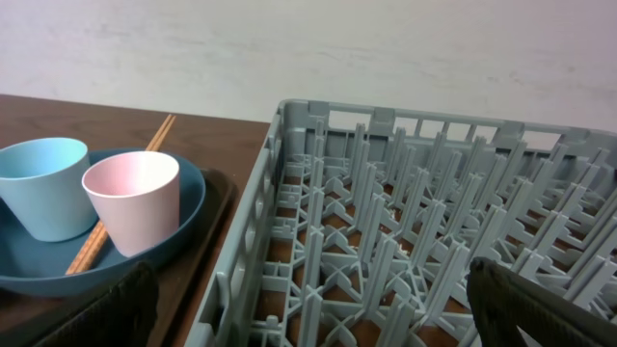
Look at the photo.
**Which of the brown serving tray at pixel 22,307 or the light blue cup at pixel 43,163 is nearest the gripper's fingertips?**
The brown serving tray.

**State the lateral offset of the large round blue plate at pixel 35,260 with respect to the gripper tips. In m, please.**
0.251 m to the left.

**How far in front of the end effector tip, along its axis, is the large round blue plate at pixel 35,260, in m?**
0.153 m.

